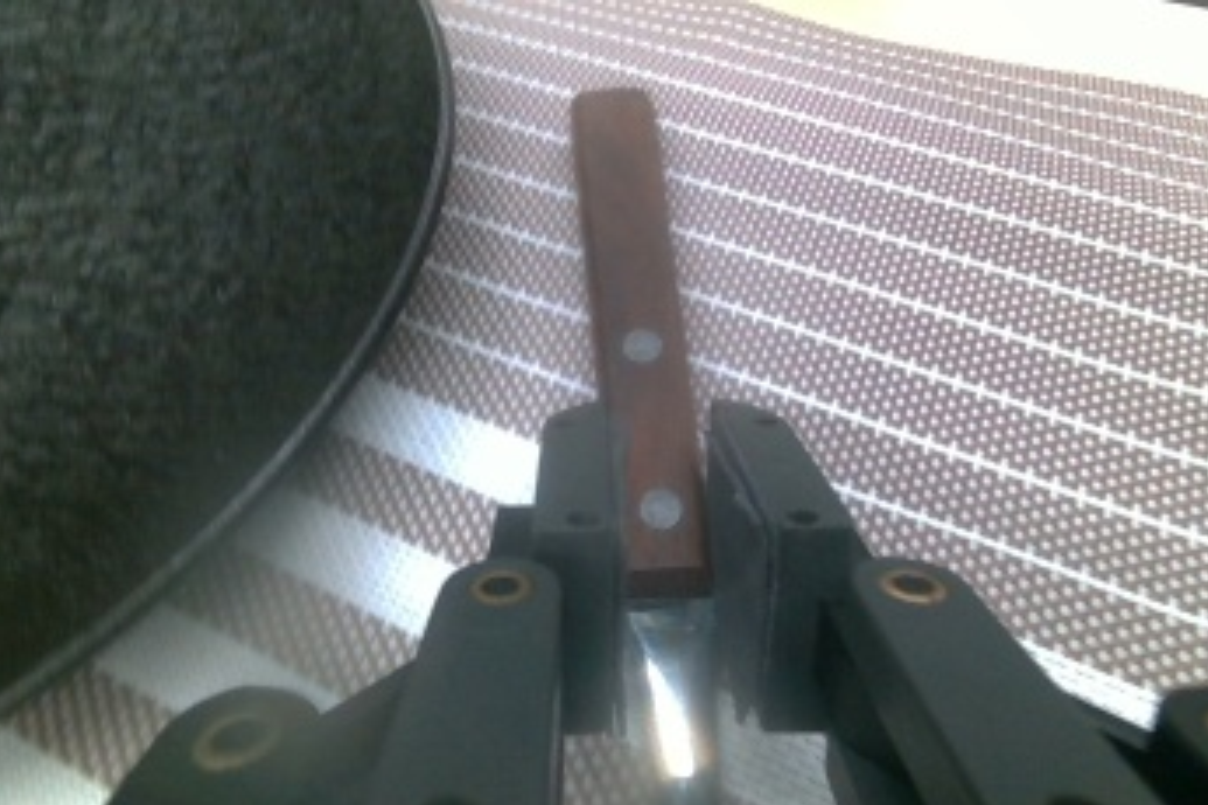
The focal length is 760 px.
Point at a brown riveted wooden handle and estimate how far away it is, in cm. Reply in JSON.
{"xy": [614, 124], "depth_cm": 12.1}
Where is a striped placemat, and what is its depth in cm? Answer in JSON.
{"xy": [971, 236], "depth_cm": 13.4}
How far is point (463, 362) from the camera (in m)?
0.13
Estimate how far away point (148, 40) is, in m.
0.15
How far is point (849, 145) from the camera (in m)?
0.15
